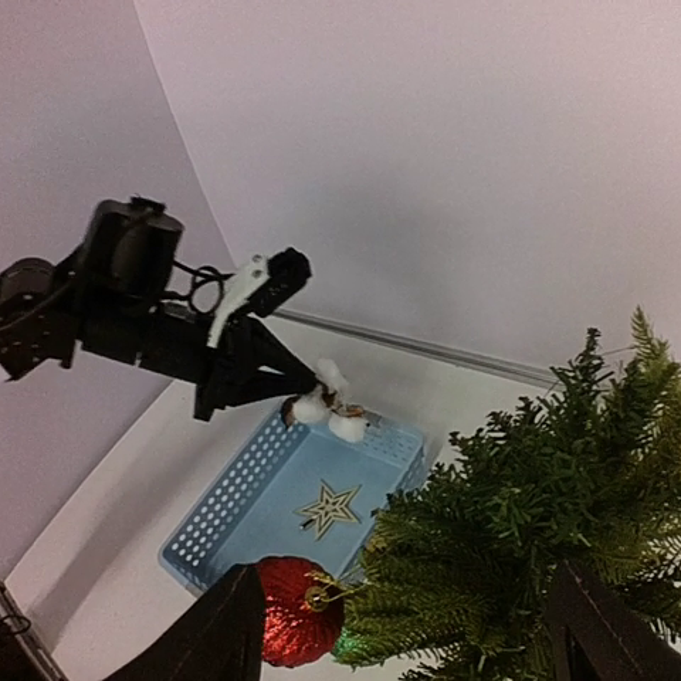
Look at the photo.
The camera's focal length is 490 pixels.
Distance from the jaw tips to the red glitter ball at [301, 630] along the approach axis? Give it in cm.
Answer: 5.2
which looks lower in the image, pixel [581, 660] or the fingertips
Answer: pixel [581, 660]
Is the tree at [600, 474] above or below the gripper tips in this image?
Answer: above
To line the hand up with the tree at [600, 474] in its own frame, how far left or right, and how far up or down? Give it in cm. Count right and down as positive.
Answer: (+7.3, +3.2)
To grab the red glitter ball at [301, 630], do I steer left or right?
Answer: left
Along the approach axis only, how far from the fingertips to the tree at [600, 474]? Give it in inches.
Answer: 2.7
